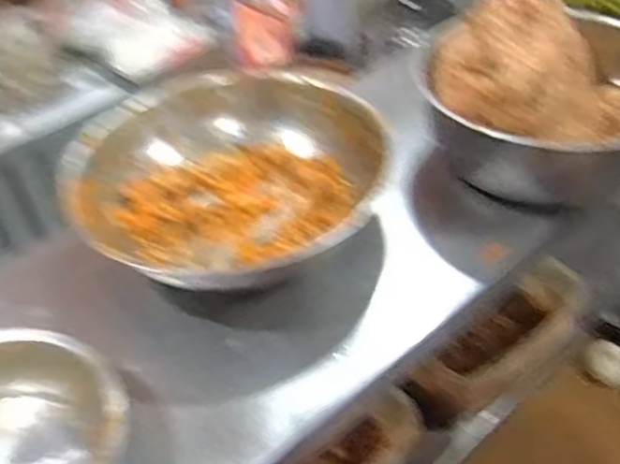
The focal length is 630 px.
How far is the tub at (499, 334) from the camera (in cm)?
68.3
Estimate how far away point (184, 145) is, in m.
0.498
